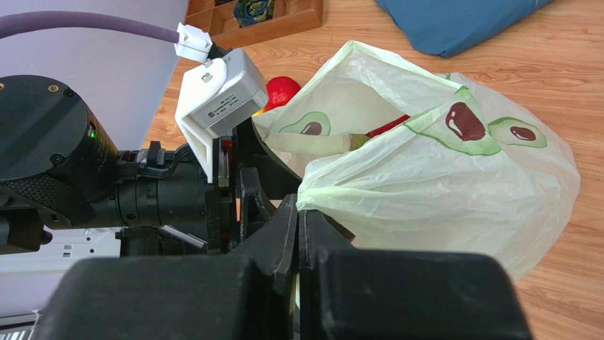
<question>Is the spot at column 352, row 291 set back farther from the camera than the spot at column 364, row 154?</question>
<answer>nope</answer>
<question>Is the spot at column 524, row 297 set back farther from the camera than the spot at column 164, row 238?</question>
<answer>nope</answer>
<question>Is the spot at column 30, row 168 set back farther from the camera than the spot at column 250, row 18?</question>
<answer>nope</answer>
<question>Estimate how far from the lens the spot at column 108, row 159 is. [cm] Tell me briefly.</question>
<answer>Estimated at 17.6 cm.</answer>
